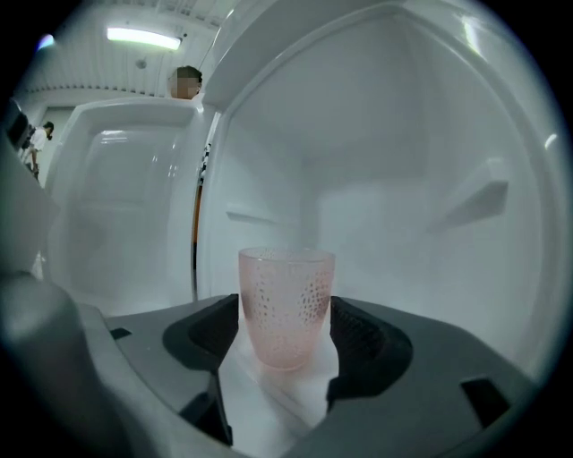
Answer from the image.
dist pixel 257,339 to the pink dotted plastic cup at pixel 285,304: 40 mm.
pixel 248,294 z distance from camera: 81 mm.
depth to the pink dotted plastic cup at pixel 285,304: 75 mm.
